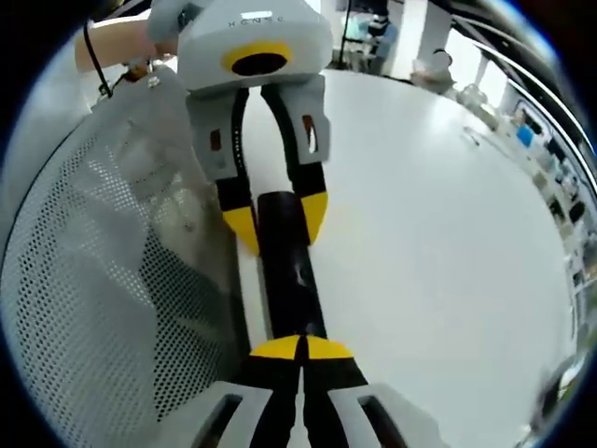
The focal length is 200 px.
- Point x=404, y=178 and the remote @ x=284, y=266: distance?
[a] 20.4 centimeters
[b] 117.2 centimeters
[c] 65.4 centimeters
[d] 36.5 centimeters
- [a] 20.4 centimeters
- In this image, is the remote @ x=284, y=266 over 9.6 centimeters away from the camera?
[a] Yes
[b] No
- [a] Yes
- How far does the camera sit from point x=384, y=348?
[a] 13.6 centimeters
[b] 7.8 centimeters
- [a] 13.6 centimeters
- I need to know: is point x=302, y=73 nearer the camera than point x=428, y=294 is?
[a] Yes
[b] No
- [a] Yes
